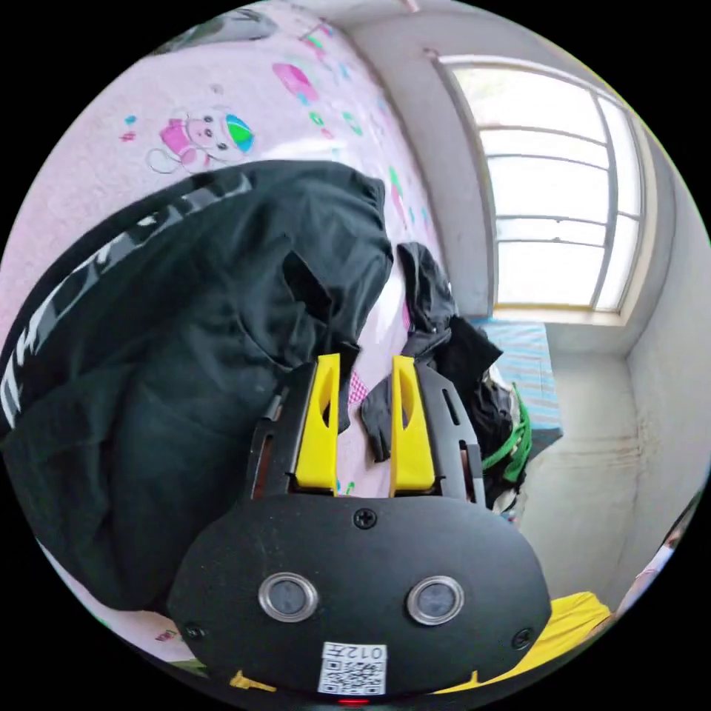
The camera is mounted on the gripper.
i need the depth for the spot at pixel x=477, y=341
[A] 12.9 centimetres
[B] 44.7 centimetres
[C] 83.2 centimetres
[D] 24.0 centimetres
[B] 44.7 centimetres
